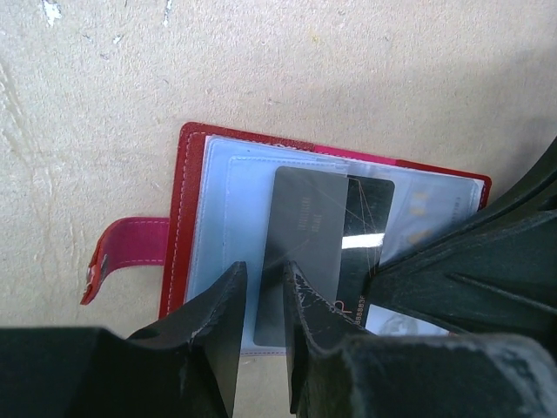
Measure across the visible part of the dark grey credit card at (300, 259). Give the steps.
Physical size ≈ 5.1 cm
Edge pixels: (264, 254), (369, 269)
Size in pixels = sqrt((369 - 264)^2 + (269 - 254)^2) = 106 px
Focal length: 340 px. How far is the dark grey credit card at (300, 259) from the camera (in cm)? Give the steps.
Depth = focal length * physical size / size in pixels = 340 * 5.1 / 106 = 16.4 cm
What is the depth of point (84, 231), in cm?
13.8
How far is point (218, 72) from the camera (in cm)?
14.1
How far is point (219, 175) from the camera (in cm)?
14.2
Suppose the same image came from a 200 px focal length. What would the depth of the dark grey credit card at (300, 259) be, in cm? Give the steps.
Depth = focal length * physical size / size in pixels = 200 * 5.1 / 106 = 9.6 cm
